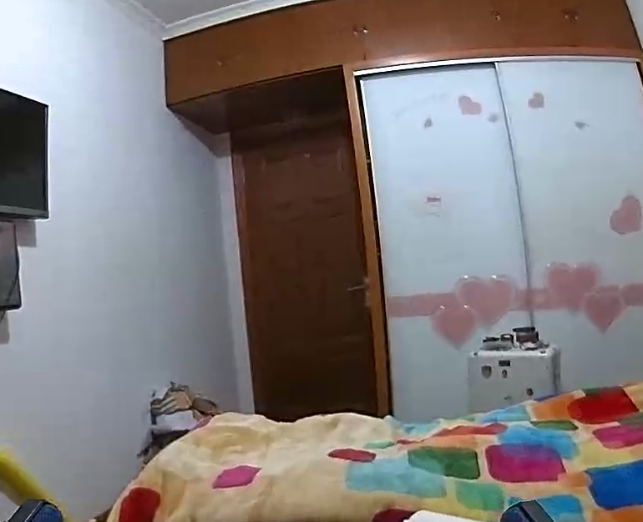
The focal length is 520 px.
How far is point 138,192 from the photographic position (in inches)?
92.13

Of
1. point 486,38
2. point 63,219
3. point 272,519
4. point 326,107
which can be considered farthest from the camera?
point 326,107

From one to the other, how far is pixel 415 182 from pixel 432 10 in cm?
92.2

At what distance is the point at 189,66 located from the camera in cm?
267.9

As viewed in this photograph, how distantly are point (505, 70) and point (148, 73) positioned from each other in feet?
5.887

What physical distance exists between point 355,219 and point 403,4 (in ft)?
4.216

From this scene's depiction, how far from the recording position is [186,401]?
7.155ft

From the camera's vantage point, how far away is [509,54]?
2.271 metres

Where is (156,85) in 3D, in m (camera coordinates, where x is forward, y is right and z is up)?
(2.616, -0.865, 0.989)

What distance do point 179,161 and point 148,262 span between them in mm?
719

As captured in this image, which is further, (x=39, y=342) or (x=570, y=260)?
(x=570, y=260)

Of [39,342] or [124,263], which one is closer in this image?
[39,342]

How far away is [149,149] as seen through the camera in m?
2.481

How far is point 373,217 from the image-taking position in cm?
242.5

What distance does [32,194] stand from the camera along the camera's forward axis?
1.529m

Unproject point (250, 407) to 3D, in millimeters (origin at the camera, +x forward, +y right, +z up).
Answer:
(3160, -446, -927)

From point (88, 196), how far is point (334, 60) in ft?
4.430

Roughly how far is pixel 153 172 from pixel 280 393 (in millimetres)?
1551

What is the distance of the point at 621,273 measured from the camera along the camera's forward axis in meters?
2.110

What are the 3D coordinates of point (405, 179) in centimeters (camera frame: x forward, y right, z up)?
(241.9, 39.7, 39.5)

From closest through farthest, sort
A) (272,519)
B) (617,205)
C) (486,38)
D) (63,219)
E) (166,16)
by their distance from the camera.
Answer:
(272,519)
(63,219)
(617,205)
(486,38)
(166,16)

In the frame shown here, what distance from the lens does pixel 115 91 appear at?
7.260 feet
